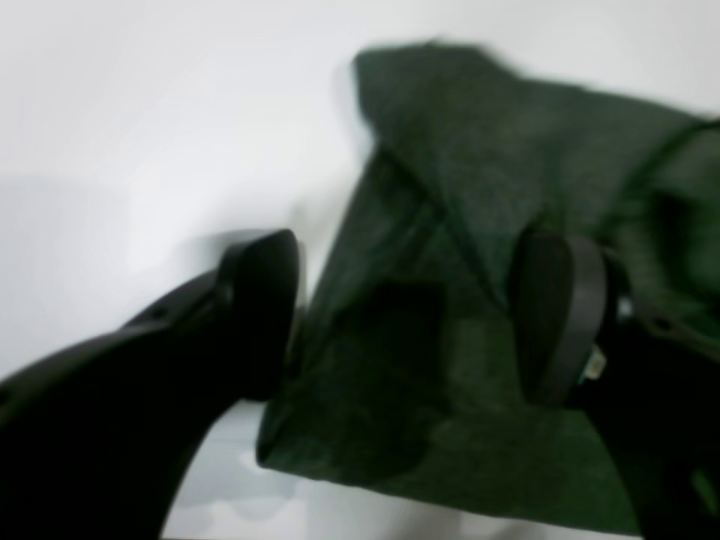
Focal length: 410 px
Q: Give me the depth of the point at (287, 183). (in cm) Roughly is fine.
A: 13 centimeters
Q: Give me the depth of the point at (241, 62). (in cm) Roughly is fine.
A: 12 centimeters
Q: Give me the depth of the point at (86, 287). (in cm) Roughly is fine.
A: 12 centimeters
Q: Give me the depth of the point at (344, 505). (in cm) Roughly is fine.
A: 16 centimeters
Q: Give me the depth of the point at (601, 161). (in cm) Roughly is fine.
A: 12 centimeters
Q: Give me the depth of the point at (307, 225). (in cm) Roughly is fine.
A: 12 centimeters
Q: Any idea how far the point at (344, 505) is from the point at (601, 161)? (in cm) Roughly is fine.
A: 15 centimeters
